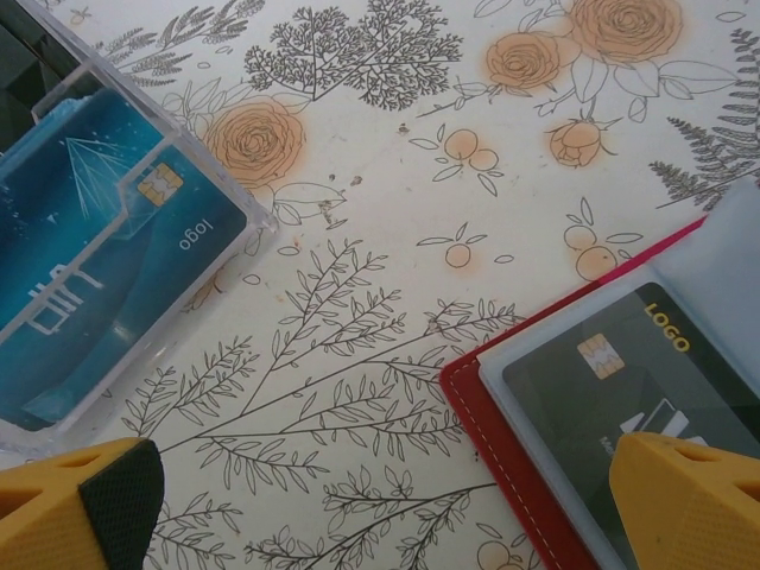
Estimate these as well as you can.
Tell me how the hand must move, in its own frame, to be at the floral cloth at pixel (x=457, y=159).
Answer:
Should be 0.026 m right, 0.041 m up and 0.098 m forward.
am I lined up on the pocketed card at pixel (x=629, y=367) to within 0.03 m
Yes or no?
Answer:
no
What's the approach-axis offset to the pocketed card at pixel (x=629, y=367) from the fingertips?
Answer:
Estimated 0.037 m.
